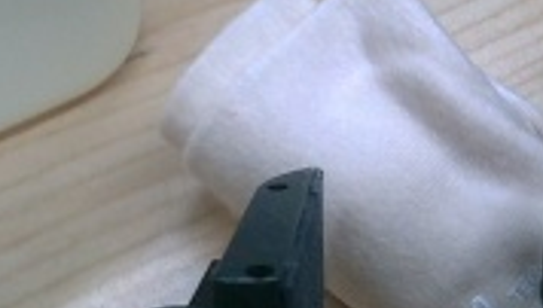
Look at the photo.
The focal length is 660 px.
Question: Check whether the distance from the camera to point [288, 190] exceeds 7 inches. (Y/N)
Answer: N

Question: Is it point [532, 50] or point [382, 303] that's closer to the camera?
Answer: point [382, 303]

Question: How far are point [382, 303] and point [459, 25] from each other?
Answer: 3.6 inches

Question: Distance of point [459, 25] from camera < 4 inches? (Y/N)
Answer: N

Question: Work out whether point [364, 93] or point [93, 86] is the more distant one.
Answer: point [93, 86]

Question: Distance, point [93, 86] to point [477, 50]?
Answer: 3.7 inches

Question: What's the depth to point [477, 50]?
Answer: 6.6 inches

